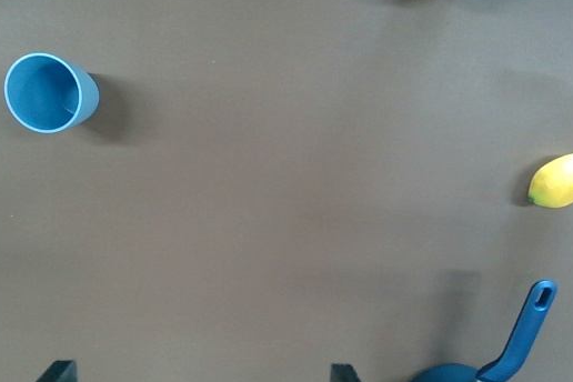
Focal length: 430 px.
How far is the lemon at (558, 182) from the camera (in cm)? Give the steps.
Actual size: about 6.1 cm
Opposite edges: (558, 158), (558, 207)
Size in pixels = 207 - 158 = 49 px
Distance from the camera = focal length * actual size / size in pixels = 430 * 6.1 / 49 = 53.5 cm
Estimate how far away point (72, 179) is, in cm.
56.5
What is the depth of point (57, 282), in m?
0.603
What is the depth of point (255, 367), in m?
0.642
